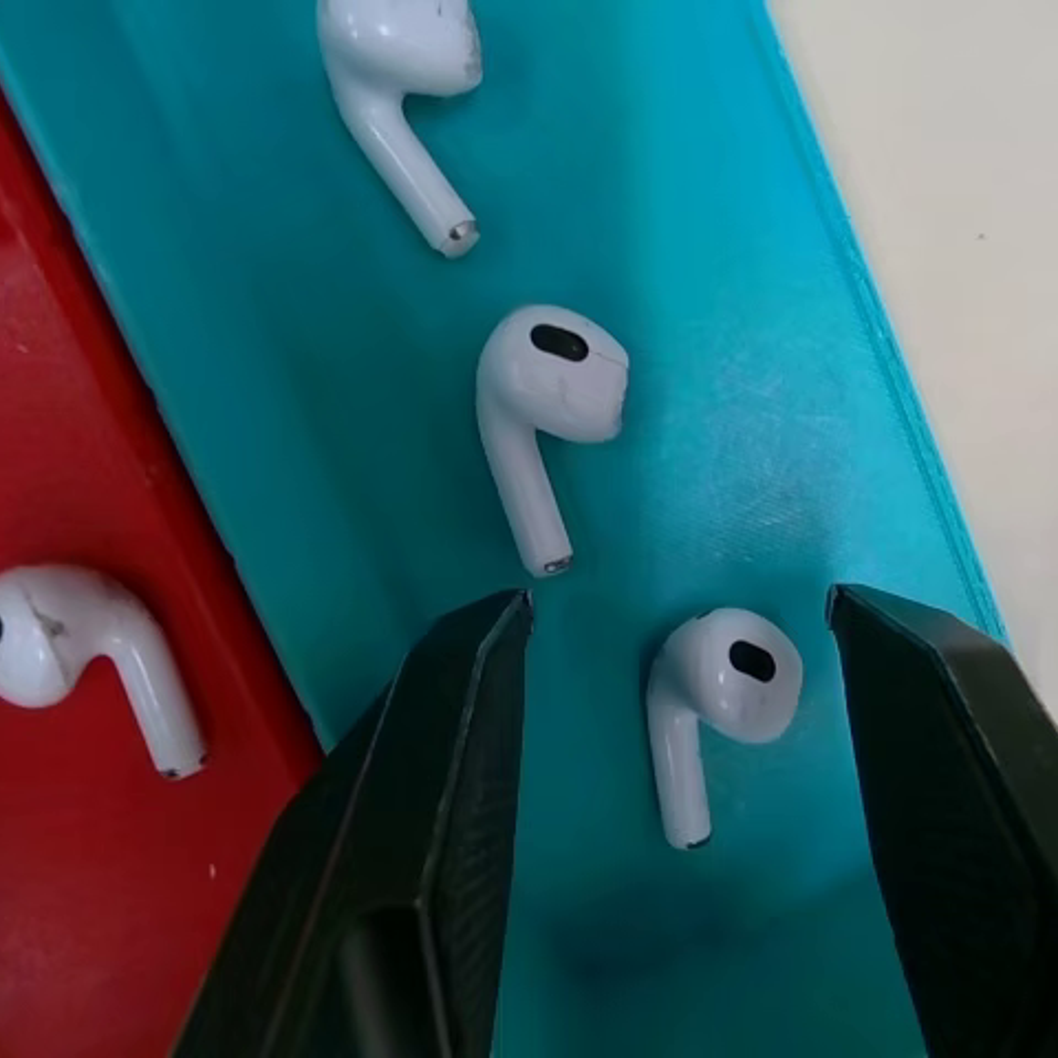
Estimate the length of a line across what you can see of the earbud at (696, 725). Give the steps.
Real size ≈ 2.5 cm
Edges: (655, 783), (771, 622)
Size in pixels = √((771 - 655)² + (783 - 622)²) = 198 px
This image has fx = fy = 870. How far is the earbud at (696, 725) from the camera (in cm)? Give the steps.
Depth = focal length · real size / size in pixels = 870 · 2.5 / 198 = 11.0 cm
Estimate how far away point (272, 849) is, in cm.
6.1
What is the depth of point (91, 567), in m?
0.104
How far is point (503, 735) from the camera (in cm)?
8.2
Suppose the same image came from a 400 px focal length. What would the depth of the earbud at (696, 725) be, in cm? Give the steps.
Depth = focal length · real size / size in pixels = 400 · 2.5 / 198 = 5.1 cm
